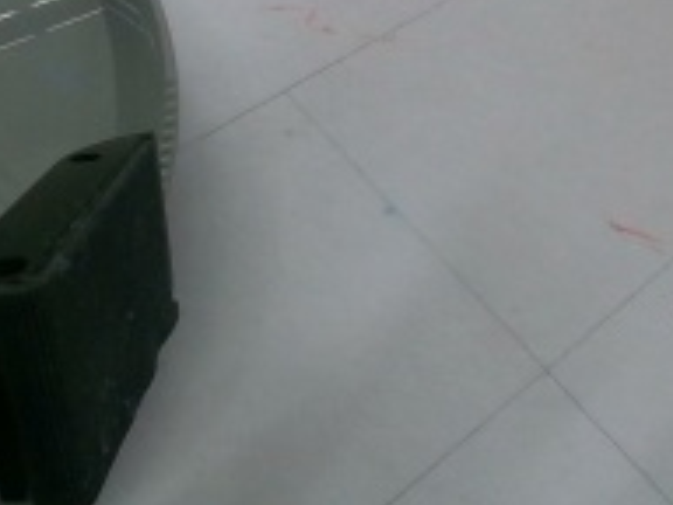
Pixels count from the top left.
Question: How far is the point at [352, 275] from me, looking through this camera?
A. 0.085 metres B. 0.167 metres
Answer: B.

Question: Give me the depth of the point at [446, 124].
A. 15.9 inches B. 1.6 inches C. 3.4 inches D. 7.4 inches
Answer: D.

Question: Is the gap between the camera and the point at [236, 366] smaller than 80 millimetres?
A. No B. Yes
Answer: A.

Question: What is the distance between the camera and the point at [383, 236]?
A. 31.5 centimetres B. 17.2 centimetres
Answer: B.

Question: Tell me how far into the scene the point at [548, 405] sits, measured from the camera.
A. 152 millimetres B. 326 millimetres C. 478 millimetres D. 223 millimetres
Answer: A.

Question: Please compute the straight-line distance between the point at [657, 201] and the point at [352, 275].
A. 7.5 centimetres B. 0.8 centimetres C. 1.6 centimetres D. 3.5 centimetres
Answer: A.

